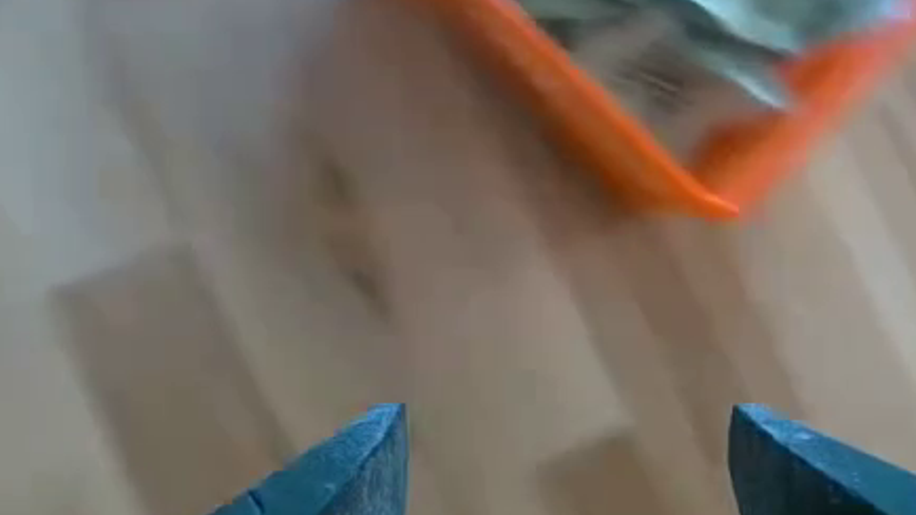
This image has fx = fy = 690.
Along its own axes, the gripper should go toward the orange bin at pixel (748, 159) by 6 cm to the right and 3 cm up.
The axial distance from the jaws to the orange bin is 12 cm.
